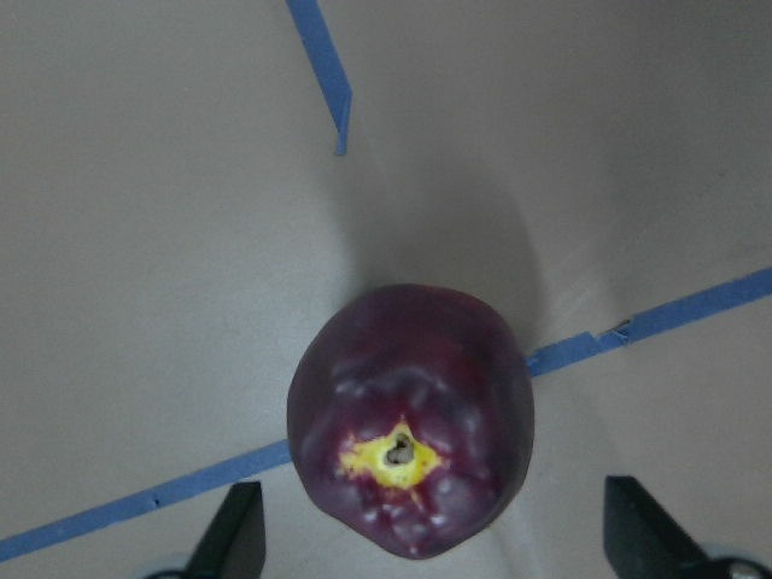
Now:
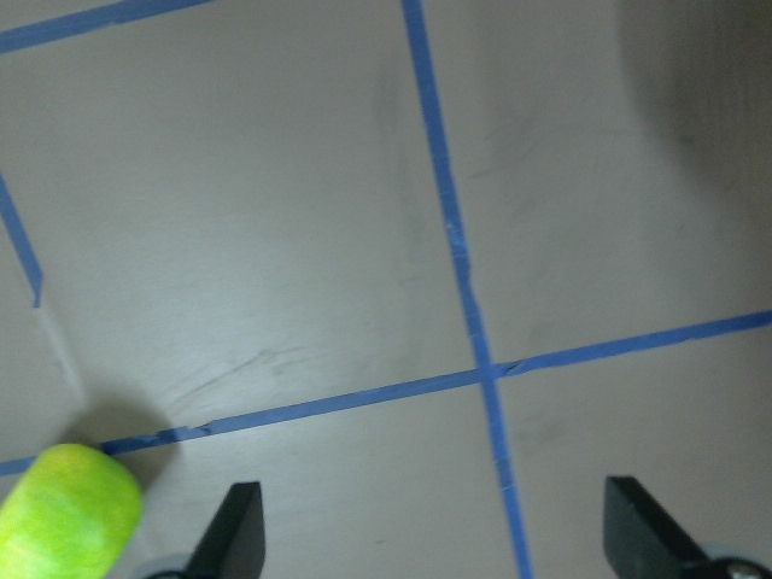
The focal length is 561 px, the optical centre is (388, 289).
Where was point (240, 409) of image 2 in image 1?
[687, 286]
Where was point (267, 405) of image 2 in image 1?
[735, 271]
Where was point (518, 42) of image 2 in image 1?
out of view
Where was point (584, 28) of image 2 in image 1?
out of view
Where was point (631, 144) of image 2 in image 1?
out of view
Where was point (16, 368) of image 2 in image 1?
[307, 270]
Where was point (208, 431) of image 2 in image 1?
[628, 336]
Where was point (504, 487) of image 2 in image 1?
out of view
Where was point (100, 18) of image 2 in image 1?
out of view
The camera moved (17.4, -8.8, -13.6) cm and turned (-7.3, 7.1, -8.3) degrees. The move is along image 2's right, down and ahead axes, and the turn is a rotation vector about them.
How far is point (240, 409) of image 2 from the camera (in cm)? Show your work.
In image 1: (687, 286)
Lens distortion: small
Corrected for the turn = (687, 286) rotated by (7.3, -7.1, 8.3) degrees = (606, 253)
Shift in x = 606 - 240 = 366 px
Pixels from centre = 606 - 388 = 218 px
Depth = (focal length * move right - pixels from centre * move ahead) / shift = (561 * 17.4 - 218 * (-13.6)) / 366 = (9761.4 - (-2964.8)) / 366 = 12726.2 / 366 = 34.8 cm
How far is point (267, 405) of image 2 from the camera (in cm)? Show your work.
In image 1: (735, 271)
Lens distortion: small
Corrected for the turn = (735, 271) rotated by (7.3, -7.1, 8.3) degrees = (651, 245)
Shift in x = 651 - 267 = 384 px
Pixels from centre = 651 - 388 = 263 px
Depth = (focal length * move right - pixels from centre * move ahead) / shift = (561 * 17.4 - 263 * (-13.6)) / 384 = (9761.4 - (-3576.8)) / 384 = 13338.2 / 384 = 34.7 cm
